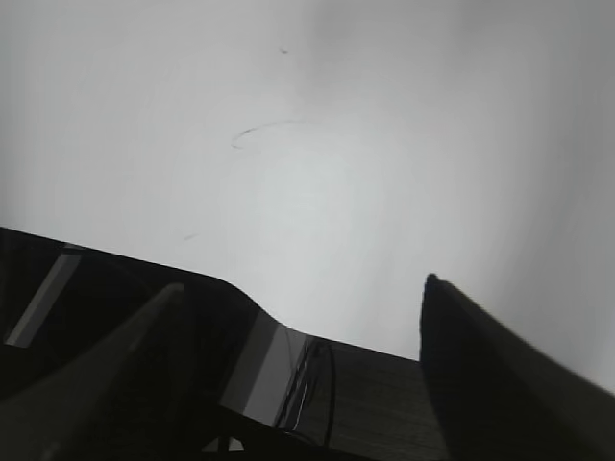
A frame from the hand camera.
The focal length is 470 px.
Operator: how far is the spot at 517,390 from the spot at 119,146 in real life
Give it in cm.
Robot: 25.5 cm
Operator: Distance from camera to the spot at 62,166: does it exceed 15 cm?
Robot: Yes
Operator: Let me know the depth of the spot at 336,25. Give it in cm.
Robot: The camera is 23.9 cm from the spot at 336,25.
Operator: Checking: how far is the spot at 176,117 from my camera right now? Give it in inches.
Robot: Roughly 10.5 in from the viewpoint.
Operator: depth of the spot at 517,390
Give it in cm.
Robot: Around 7.7 cm.
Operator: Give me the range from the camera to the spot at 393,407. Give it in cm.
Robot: I'd say 112.3 cm.
